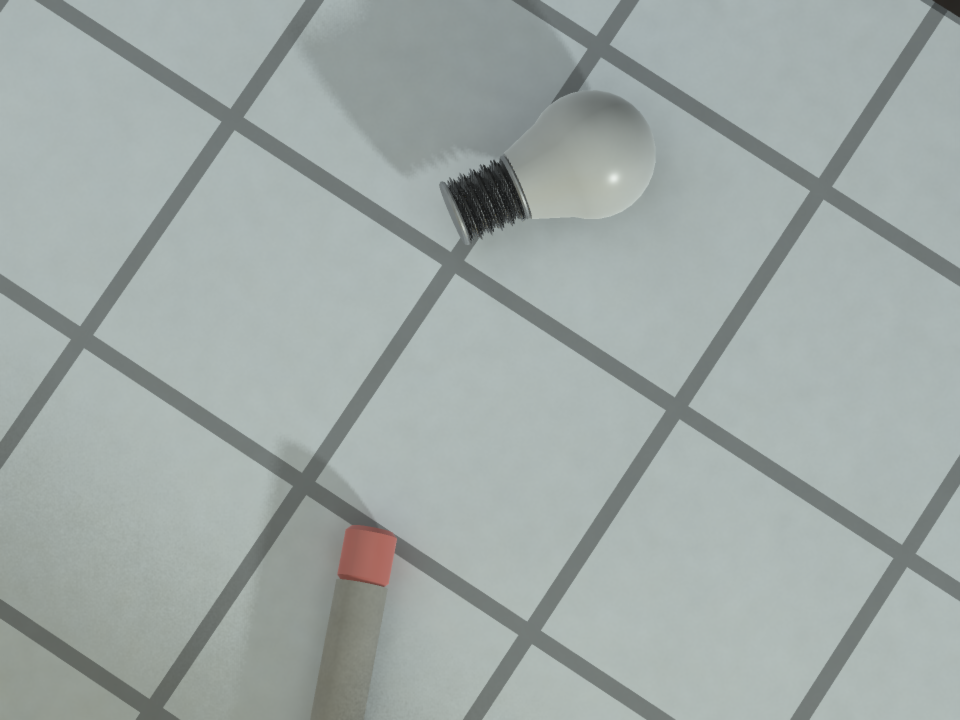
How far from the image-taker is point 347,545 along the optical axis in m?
0.59

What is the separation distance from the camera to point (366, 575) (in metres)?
0.59

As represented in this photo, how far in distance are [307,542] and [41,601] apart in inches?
2.09

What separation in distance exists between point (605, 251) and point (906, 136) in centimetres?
6.5

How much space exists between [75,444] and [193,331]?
32 millimetres

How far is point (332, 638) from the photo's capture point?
587 mm

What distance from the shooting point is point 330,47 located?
61.4cm

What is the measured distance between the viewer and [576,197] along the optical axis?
0.59 meters

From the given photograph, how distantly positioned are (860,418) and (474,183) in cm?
8.9

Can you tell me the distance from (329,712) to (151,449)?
0.06 meters

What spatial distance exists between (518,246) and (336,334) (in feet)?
0.13

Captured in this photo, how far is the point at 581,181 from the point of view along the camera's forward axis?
58.7 cm

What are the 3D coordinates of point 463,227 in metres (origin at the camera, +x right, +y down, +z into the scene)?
(-0.003, -0.026, 0.590)

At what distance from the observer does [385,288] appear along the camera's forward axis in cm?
60.7

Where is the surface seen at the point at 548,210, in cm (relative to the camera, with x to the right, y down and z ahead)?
(1.3, -2.9, 59.3)

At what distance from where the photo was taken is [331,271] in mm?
607

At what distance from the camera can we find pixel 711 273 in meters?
0.61

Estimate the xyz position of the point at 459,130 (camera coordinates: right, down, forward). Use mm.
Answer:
(-4, -46, 612)
